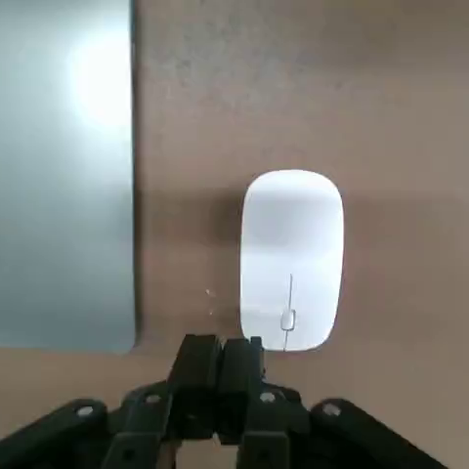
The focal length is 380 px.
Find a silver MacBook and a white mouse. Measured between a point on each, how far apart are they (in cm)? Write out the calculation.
Silver MacBook: pixel (32, 146), depth ≈ 20.8 cm
White mouse: pixel (293, 214), depth ≈ 21.7 cm
Offset in the image plane ≈ 15.0 cm
Depth offset = 21.7 − 20.8 = 0.9 cm
Straight-line distance = √(offset in the image plane² + depth offset²) = √(15.0² + 0.9²) = 15.0 cm
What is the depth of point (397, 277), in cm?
23.7
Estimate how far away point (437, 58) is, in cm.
20.9
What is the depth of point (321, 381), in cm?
25.3
